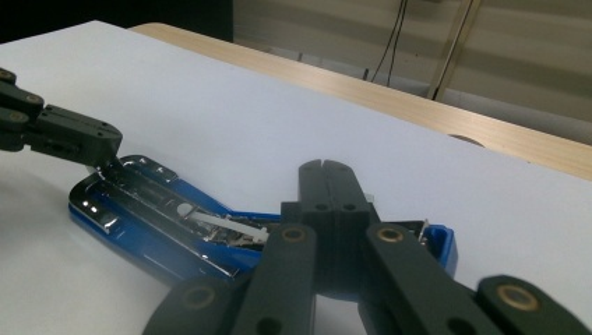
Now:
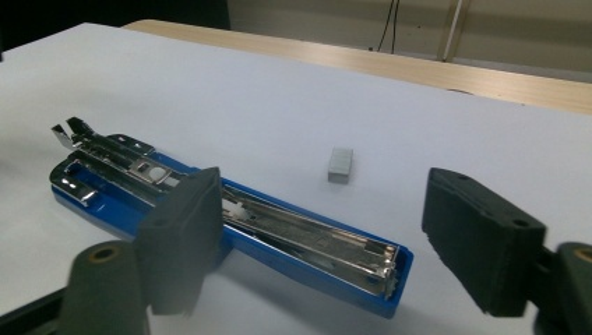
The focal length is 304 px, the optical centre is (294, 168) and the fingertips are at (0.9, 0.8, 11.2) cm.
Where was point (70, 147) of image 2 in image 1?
[94, 170]
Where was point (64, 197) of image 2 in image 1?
[83, 219]
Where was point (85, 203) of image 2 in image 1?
[107, 230]
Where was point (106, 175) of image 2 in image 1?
[134, 209]
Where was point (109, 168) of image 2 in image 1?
[138, 203]
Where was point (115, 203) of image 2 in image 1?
[137, 230]
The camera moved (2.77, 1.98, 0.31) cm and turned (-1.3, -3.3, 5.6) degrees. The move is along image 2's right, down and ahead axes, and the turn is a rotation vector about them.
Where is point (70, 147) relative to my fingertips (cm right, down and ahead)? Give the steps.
Match in image 1: (94, 170)
Lens distortion: small
Corrected for the turn = (94, 170) rotated by (1.3, 3.3, -5.6) degrees = (119, 181)
Disparity in x = 119 − 70 = 49 px
Pixels from centre = 119 − 294 = -175 px
Depth = (focal length × move right − pixels from centre × move ahead) ÷ disparity = (304 × 2.77 − (-175) × 0.31) ÷ 49 = (842.08 − (-54.25)) ÷ 49 = 896.33 ÷ 49 = 18.3 cm
Right of the camera ≈ -13.7 cm
Down from the camera ≈ -1.3 cm
Offset = (right, down, depth) − fingertips = (-13.7, -1.3, 18.3) − (0.9, 0.8, 11.2) = (-14.6, -2.1, 7.1) cm
Is that point where the fingertips would close? no
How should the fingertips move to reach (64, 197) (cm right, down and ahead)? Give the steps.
Match in image 1: (83, 219)
Lens distortion: small
Corrected for the turn = (83, 219) rotated by (1.3, 3.3, -5.6) degrees = (114, 229)
Disparity in x = 114 − 64 = 50 px
Pixels from centre = 114 − 294 = -180 px
Depth = (focal length × move right − pixels from centre × move ahead) ÷ disparity = (304 × 2.77 − (-180) × 0.31) ÷ 50 = (842.08 − (-55.8)) ÷ 50 = 897.88 ÷ 50 = 18.0 cm
Right of the camera ≈ -13.8 cm
Down from the camera ≈ 1.8 cm
Offset = (right, down, depth) − fingertips = (-13.8, 1.8, 18.0) − (0.9, 0.8, 11.2) = (-14.7, 1.0, 6.8) cm
Is that point where the fingertips would close? no
